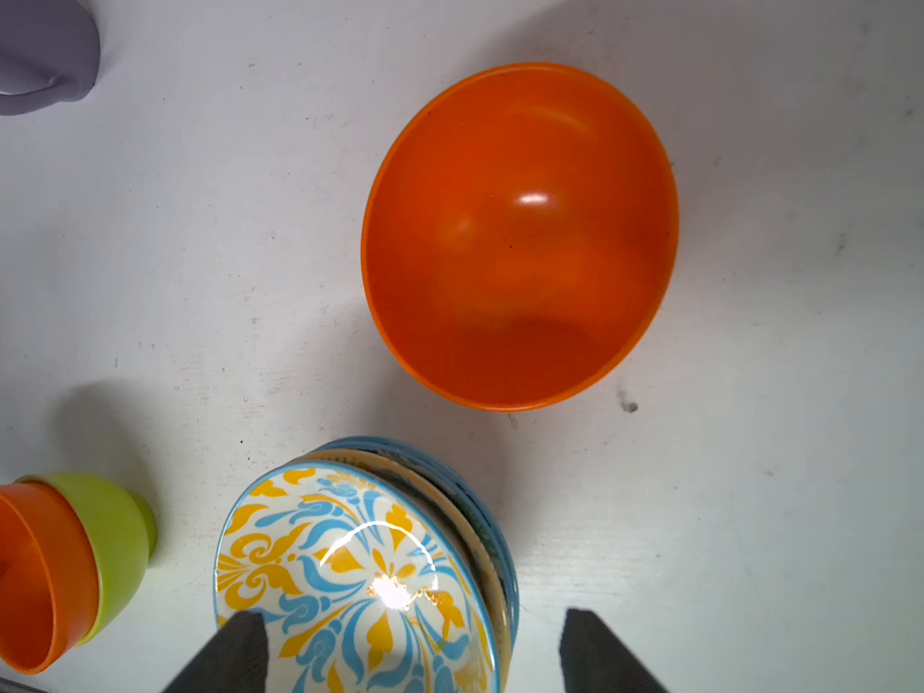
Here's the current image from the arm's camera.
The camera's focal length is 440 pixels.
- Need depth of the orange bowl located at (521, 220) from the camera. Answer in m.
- Roughly 0.196 meters.
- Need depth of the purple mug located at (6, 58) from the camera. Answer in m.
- Roughly 0.254 meters.
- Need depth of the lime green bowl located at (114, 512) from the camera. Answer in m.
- Roughly 0.292 meters.
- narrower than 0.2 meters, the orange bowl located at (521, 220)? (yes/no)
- Yes
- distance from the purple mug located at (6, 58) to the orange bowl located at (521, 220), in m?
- Close to 0.311 meters.
